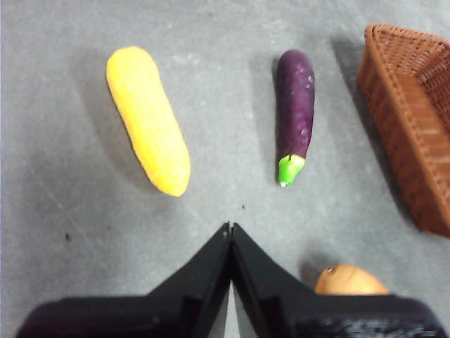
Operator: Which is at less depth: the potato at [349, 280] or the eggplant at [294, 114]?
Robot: The potato, it seems.
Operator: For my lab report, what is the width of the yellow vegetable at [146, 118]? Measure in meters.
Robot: It's about 0.040m across.
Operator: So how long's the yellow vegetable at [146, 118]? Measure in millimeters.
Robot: Around 137mm, longest side.
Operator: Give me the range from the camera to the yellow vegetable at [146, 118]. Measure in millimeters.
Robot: About 256mm.
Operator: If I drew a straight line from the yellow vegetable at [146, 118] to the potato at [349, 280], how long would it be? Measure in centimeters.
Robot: approx 20.6cm
